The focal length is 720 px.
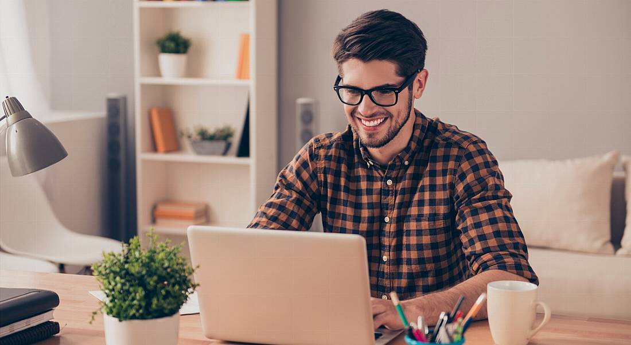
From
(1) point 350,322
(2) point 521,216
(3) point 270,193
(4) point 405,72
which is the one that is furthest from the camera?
(3) point 270,193

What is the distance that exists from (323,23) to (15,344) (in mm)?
2596

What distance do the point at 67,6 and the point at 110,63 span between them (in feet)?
1.23

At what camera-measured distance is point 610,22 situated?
126 inches

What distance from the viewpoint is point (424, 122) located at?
1.80 meters

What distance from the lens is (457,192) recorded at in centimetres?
171

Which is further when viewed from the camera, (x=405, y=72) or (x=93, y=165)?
(x=93, y=165)

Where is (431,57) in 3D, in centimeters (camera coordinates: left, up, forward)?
(-56, 56, 347)

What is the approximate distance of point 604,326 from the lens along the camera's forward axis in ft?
4.55

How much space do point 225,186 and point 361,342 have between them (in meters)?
2.62

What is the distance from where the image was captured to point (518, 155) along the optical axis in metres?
3.38

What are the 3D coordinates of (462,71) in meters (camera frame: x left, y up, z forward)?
(-0.70, 0.48, 3.42)

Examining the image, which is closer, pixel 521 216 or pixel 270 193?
pixel 521 216

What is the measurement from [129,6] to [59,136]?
80cm

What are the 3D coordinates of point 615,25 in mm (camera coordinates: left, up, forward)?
(-1339, 656, 3205)

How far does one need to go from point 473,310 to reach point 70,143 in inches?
115

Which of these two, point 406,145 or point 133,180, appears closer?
point 406,145

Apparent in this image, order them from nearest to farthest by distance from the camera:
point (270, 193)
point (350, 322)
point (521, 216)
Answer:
point (350, 322) → point (521, 216) → point (270, 193)

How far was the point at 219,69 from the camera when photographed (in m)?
3.69

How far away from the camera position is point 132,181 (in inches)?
155

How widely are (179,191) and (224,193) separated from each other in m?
0.27

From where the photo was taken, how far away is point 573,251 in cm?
303

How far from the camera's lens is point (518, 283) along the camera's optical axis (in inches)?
49.8
